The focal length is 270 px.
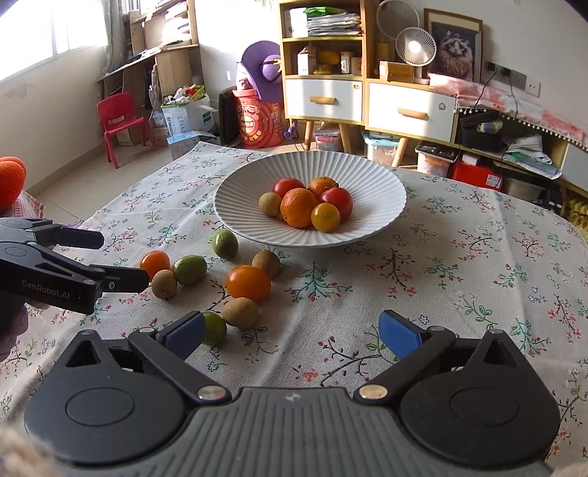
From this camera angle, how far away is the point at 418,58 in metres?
0.849

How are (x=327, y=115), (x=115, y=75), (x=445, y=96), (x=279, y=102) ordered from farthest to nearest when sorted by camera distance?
(x=115, y=75), (x=279, y=102), (x=327, y=115), (x=445, y=96)

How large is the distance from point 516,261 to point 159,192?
509 mm

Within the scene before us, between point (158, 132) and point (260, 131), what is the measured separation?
827mm

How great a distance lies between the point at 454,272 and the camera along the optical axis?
9.03 inches

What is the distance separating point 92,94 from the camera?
5.293 ft

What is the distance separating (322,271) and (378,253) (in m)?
0.060

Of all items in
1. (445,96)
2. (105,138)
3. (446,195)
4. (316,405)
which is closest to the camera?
(316,405)

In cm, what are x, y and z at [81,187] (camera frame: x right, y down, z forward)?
(-136.8, -40.5, 136.3)

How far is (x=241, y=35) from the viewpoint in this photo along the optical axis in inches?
48.49

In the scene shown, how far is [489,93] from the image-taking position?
732 millimetres

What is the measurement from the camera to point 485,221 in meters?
0.287

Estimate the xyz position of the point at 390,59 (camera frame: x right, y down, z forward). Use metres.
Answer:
(0.440, -0.843, 0.937)

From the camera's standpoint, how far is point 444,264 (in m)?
0.240

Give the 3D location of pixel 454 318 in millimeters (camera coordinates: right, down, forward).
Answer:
(134, 57, 191)

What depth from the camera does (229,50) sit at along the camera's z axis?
1.331 m

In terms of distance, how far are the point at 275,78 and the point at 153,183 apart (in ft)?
3.337

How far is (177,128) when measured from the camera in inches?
57.31

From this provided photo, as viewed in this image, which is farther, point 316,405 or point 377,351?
point 377,351

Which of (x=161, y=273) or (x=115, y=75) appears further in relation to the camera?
(x=115, y=75)

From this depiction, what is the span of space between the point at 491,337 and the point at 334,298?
153mm

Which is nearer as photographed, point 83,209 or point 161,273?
point 161,273

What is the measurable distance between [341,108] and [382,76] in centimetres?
23.1
